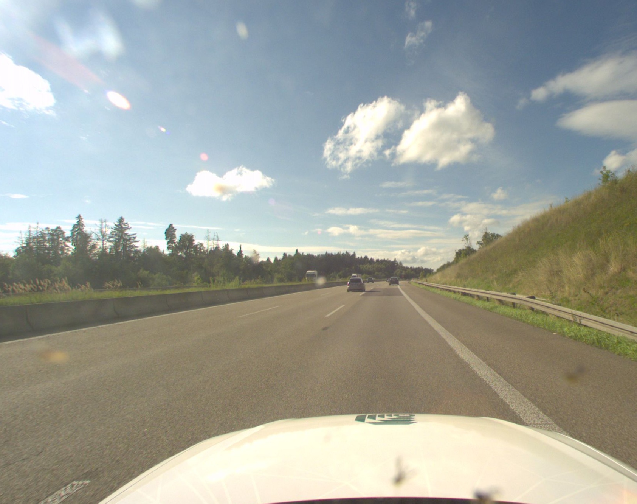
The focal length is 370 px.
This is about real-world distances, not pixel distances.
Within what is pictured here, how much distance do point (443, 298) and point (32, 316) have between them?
20.5m

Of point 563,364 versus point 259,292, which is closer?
point 563,364

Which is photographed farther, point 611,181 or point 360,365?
point 611,181

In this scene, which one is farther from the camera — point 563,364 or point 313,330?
point 313,330

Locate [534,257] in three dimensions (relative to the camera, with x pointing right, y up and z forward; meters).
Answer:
(15.66, -0.39, 24.36)

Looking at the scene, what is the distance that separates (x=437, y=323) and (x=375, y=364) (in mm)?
5814

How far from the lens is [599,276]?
43.4ft

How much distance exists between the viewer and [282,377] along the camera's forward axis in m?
5.73

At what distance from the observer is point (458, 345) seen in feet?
25.0

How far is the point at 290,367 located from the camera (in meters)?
6.35

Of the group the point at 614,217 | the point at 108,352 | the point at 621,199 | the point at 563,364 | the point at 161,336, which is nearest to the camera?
the point at 563,364

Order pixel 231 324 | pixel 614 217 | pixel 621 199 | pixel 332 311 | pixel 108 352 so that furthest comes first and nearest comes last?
pixel 621 199
pixel 614 217
pixel 332 311
pixel 231 324
pixel 108 352

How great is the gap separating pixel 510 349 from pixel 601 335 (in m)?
2.15

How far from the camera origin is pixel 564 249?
61.0ft

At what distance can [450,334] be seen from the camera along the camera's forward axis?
9151 mm

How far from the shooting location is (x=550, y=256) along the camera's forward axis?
19267 mm

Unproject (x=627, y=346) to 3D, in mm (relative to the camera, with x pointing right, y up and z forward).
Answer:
(5782, -1737, 5911)

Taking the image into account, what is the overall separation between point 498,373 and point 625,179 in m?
28.1

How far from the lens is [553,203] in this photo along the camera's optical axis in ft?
118

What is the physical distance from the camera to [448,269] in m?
50.5

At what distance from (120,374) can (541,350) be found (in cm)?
758

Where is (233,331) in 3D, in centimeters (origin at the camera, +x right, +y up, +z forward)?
(-243, -233, 1129)

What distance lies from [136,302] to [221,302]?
7743 millimetres
